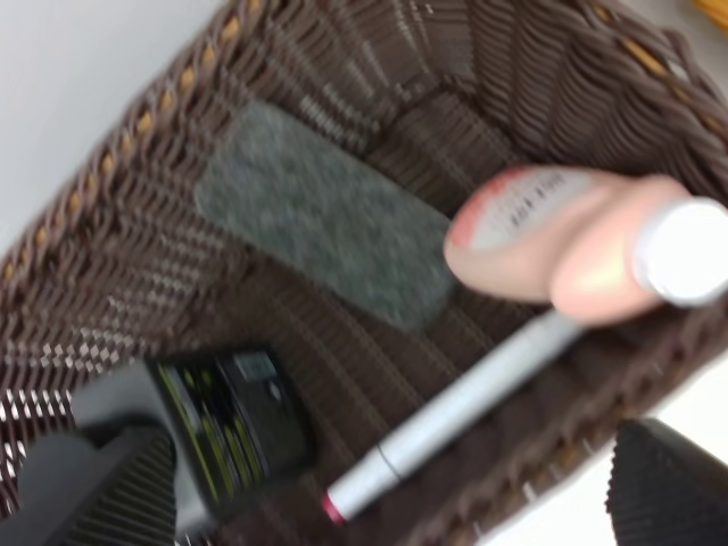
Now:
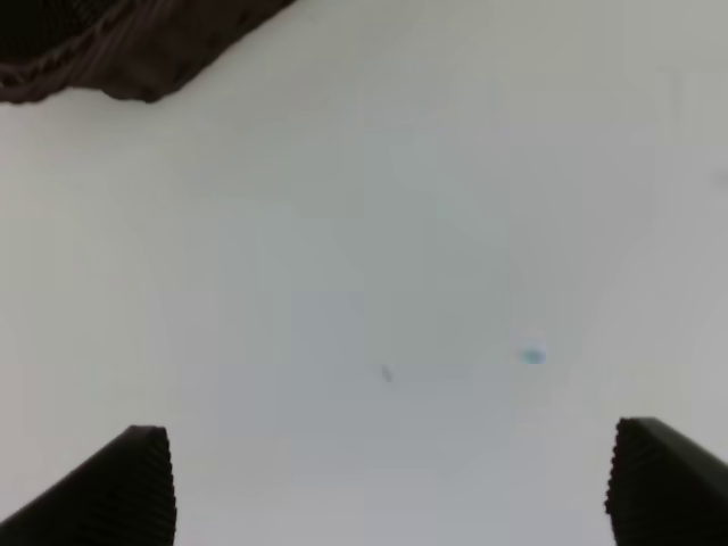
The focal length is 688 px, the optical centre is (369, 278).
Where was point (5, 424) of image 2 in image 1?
out of view
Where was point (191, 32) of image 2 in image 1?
out of view
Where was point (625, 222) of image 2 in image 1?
out of view
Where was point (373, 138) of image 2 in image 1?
out of view
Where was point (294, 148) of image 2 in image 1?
out of view
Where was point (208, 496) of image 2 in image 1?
out of view
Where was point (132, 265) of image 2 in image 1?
out of view
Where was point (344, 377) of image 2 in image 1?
out of view
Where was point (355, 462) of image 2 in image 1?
out of view
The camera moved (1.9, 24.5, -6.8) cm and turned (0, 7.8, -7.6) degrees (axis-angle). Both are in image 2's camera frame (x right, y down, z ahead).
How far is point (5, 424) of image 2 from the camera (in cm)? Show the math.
In image 1: out of view, so can't triangulate
Depth by eye ≈ 39.2 cm
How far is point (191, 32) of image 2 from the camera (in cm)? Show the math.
In image 1: out of view, so can't triangulate
Depth by eye ≈ 33.3 cm
